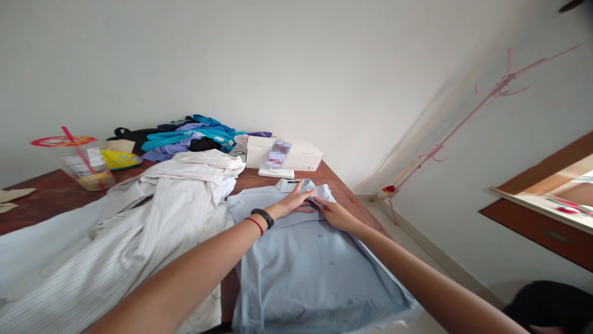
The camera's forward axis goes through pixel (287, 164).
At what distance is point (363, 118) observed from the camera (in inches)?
44.20

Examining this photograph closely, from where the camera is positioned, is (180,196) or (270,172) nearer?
(180,196)

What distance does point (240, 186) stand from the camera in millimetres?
499

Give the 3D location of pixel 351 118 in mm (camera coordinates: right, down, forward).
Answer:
(499, -473, 1113)

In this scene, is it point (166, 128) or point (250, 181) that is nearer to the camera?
point (250, 181)

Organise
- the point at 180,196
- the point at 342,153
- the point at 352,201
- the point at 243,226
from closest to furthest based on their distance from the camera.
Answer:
1. the point at 243,226
2. the point at 180,196
3. the point at 352,201
4. the point at 342,153

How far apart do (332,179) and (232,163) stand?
0.451 m

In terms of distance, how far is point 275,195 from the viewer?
0.487 m

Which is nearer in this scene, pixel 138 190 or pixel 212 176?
pixel 138 190

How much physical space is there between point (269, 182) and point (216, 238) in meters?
0.322

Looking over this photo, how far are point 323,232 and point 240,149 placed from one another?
602mm

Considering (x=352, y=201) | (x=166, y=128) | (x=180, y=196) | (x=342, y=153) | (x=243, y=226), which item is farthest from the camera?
(x=342, y=153)

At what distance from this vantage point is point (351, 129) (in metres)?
1.164

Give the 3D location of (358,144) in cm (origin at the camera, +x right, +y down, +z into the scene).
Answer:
(63.6, -24.2, 127.5)

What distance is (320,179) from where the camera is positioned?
655 millimetres

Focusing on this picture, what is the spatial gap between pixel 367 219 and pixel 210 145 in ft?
2.492

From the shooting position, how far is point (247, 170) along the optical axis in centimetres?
64.2

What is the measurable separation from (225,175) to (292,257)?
345 mm

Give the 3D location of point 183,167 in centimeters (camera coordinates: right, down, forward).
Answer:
(-29.8, 0.9, 41.1)

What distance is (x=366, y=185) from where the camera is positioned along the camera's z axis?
1.592 m

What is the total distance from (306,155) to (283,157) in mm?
114

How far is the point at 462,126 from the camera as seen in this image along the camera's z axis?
91.6 centimetres

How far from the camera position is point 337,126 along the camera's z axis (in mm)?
1142
